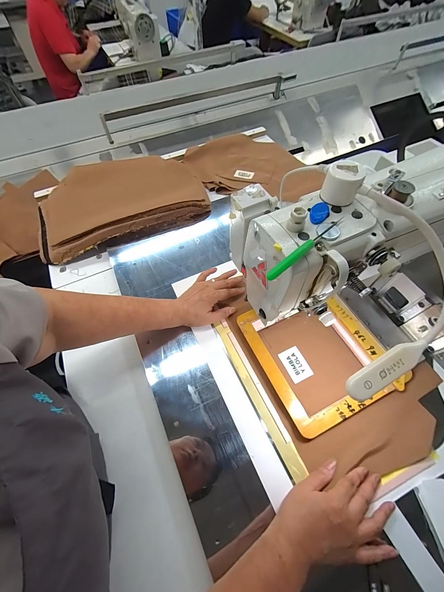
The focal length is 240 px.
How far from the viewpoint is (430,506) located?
1.108 ft

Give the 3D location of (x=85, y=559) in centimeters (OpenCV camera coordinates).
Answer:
(-11.2, 21.6, 18.8)

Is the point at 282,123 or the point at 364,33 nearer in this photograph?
the point at 282,123

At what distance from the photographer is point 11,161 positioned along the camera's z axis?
85.7 centimetres

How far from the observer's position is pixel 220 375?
44.4 centimetres

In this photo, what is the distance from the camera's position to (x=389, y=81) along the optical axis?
124.8cm

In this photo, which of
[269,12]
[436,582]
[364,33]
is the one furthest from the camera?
[269,12]

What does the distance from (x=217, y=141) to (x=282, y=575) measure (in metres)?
0.995

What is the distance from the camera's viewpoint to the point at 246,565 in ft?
0.906

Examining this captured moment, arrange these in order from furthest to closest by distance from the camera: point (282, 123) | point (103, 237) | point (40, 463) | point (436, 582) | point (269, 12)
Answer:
point (269, 12) > point (282, 123) > point (103, 237) > point (436, 582) > point (40, 463)

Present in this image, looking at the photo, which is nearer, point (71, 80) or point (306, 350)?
point (306, 350)

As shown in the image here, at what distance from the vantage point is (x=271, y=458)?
369mm

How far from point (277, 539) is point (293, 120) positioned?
1.450 metres

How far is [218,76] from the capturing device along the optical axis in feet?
4.168

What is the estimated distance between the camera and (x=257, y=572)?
0.267 m

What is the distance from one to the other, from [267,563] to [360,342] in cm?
34.7

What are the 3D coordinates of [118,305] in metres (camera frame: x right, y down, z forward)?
(-0.166, 0.016, 0.380)

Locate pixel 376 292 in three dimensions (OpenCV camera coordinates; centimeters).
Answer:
(30.2, -0.6, 47.6)

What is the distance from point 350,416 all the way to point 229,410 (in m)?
0.200

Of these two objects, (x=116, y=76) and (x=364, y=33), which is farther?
(x=364, y=33)

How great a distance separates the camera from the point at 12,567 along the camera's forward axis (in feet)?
0.552

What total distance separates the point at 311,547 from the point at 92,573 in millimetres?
249

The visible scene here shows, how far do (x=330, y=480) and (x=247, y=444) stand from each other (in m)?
0.125
